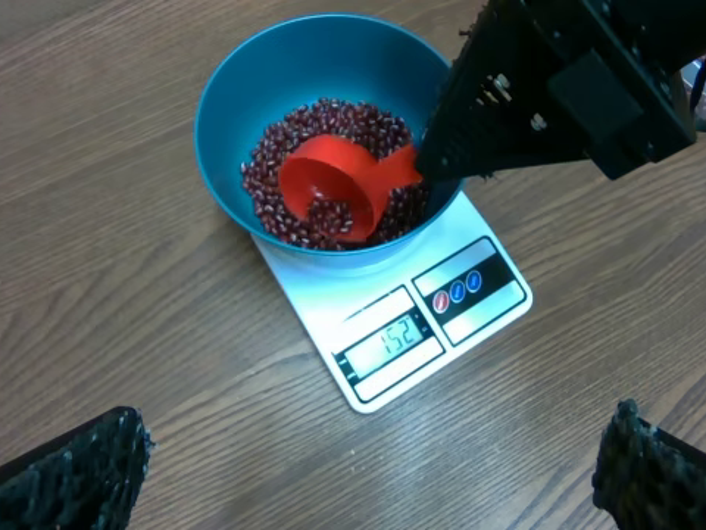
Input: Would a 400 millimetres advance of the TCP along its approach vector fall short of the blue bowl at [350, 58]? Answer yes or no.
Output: No.
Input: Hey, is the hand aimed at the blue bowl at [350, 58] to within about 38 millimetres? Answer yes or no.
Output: No.
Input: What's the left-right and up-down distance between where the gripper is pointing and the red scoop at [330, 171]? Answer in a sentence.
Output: In its own frame, the gripper should go toward the red scoop at [330, 171] by 27 millimetres to the left and 5 millimetres up.
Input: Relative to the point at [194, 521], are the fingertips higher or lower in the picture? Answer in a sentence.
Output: In the picture, the fingertips appear higher than the point at [194, 521].
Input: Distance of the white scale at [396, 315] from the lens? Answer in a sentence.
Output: The camera sees the white scale at [396, 315] at a depth of 333 millimetres.
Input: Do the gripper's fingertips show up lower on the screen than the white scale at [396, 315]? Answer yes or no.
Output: Yes.
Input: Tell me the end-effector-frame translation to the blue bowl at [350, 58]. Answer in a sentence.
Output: Shift 21 millimetres to the left, 56 millimetres up and 294 millimetres forward.
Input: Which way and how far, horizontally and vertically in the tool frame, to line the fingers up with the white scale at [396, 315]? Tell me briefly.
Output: Shift 11 millimetres to the right and 105 millimetres down.
